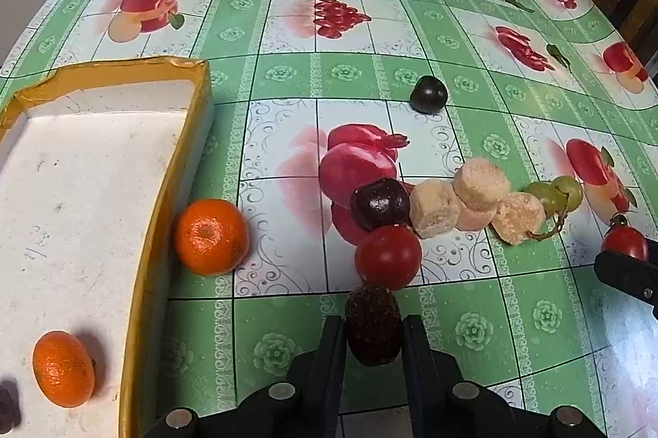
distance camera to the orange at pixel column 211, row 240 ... 0.136 m
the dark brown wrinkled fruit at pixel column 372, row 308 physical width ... 0.019 m
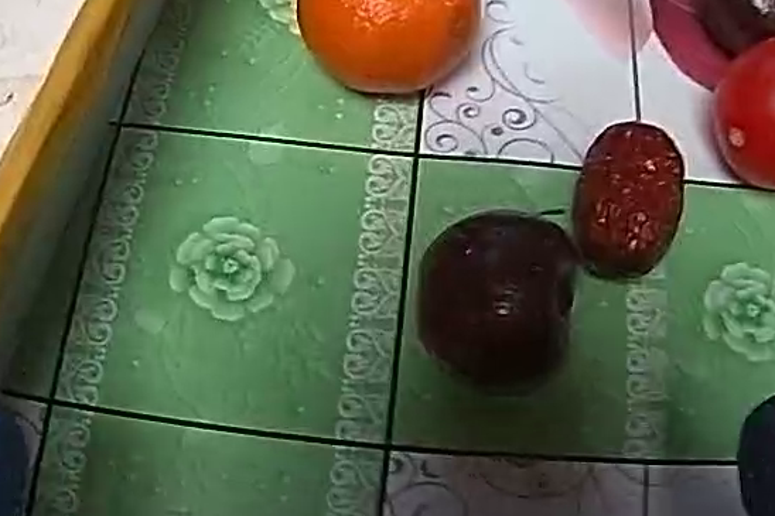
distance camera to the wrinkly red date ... 0.153 m
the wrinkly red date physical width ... 0.020 m
